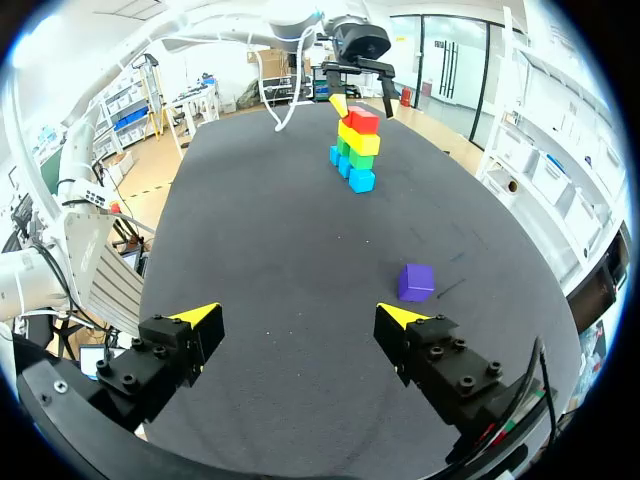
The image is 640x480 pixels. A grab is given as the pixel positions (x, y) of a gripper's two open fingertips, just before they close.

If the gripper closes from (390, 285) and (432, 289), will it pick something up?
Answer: Yes

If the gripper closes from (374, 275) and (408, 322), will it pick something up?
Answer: No

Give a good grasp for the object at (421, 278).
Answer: [[405, 259], [418, 319]]

